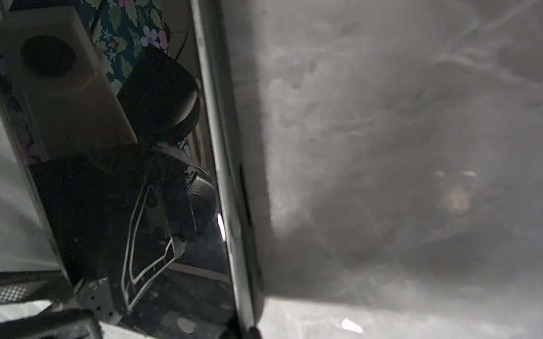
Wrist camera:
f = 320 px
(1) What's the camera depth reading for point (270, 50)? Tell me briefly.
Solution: Point (270, 50) lies at roughly 2.9 in from the camera.
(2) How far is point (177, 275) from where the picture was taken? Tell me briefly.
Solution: The image puts point (177, 275) at a depth of 4.2 in.
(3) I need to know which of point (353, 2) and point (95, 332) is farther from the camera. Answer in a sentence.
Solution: Between point (353, 2) and point (95, 332), the object deeper in the scene is point (95, 332).
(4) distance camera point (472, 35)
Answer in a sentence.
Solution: From the viewpoint of this photo, point (472, 35) is 2.6 in away.
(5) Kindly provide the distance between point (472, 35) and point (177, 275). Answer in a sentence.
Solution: A straight line from point (472, 35) to point (177, 275) would be 3.9 in long.
